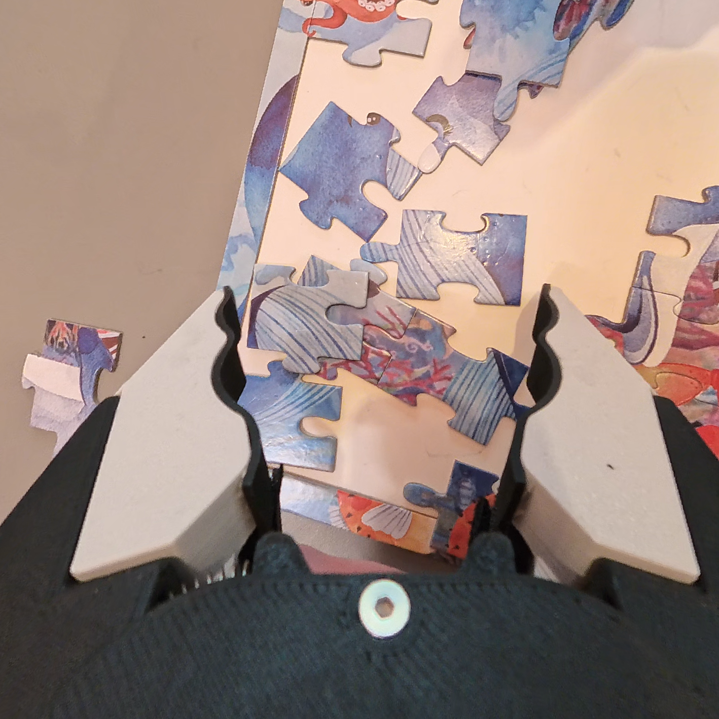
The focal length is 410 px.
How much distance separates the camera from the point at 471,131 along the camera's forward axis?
0.145 m

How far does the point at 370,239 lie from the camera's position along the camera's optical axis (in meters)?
0.157

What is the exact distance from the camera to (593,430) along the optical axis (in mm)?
76

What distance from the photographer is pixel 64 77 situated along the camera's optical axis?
17.4cm

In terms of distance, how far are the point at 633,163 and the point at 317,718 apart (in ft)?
0.576

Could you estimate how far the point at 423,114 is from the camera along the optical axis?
0.485ft

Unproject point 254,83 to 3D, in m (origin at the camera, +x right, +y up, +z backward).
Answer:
(-0.041, 0.112, -0.159)

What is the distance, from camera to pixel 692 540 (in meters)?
0.059

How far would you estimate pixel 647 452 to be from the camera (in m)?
0.071

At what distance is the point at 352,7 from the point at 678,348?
179mm

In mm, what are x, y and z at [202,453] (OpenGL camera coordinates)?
(-28, -16, -78)

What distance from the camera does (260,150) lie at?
0.161m

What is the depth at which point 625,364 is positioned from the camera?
0.090m

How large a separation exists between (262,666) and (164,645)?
0.039 feet

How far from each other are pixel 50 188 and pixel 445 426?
0.637ft

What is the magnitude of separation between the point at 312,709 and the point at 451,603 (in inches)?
0.71

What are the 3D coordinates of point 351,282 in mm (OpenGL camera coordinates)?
(-2, 31, -158)
